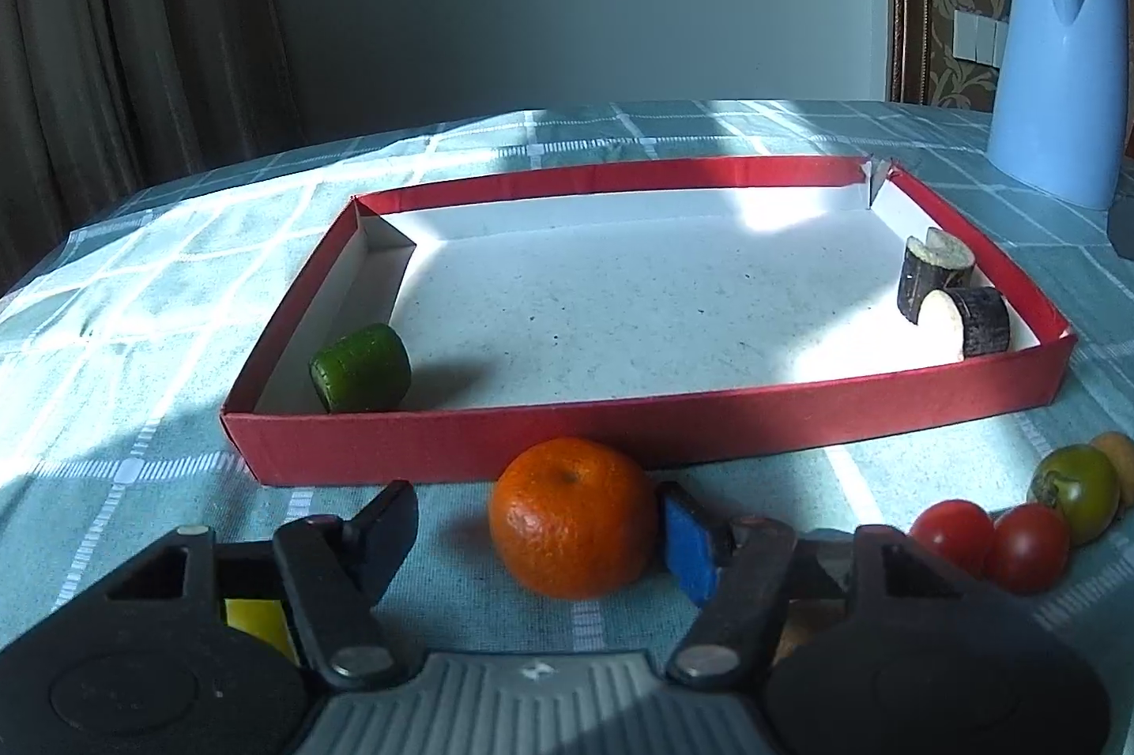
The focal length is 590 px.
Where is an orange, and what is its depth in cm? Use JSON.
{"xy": [572, 512], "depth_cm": 13.6}
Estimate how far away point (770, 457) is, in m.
0.179
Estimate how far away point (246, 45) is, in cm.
103.0
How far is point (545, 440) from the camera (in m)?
0.169
